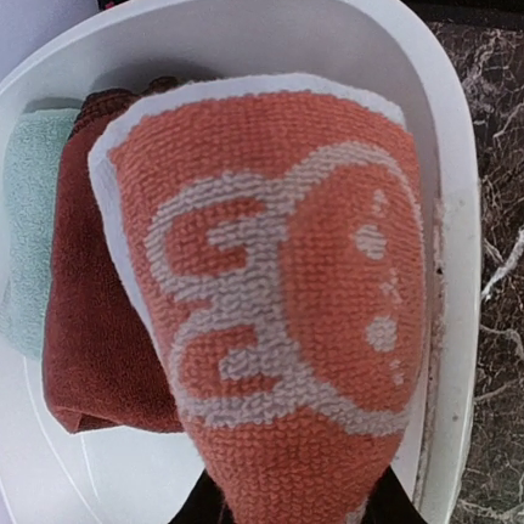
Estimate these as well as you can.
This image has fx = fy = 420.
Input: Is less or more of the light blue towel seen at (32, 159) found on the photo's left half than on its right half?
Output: more
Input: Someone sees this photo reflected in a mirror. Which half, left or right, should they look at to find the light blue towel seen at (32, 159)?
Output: right
